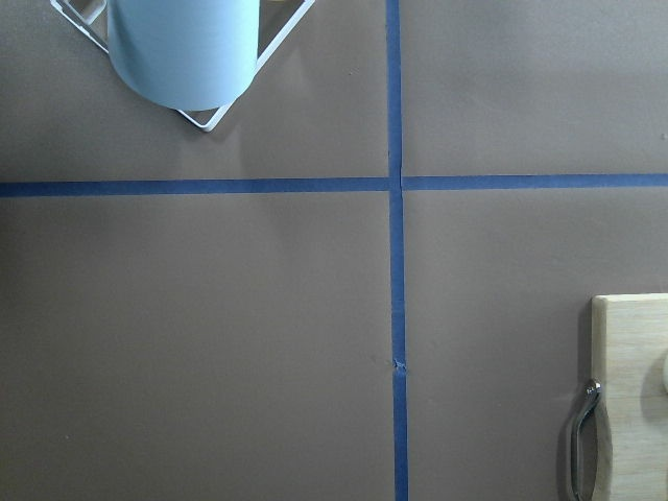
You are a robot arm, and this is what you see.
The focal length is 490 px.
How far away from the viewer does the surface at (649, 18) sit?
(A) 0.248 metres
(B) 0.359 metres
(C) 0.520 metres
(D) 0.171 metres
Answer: B
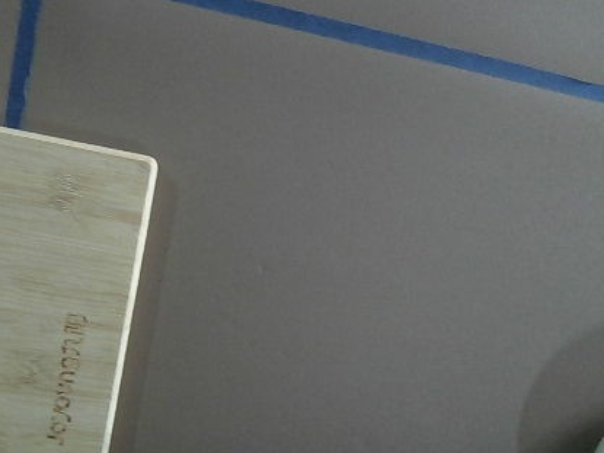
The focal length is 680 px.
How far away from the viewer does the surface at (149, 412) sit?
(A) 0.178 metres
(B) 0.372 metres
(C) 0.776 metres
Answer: B
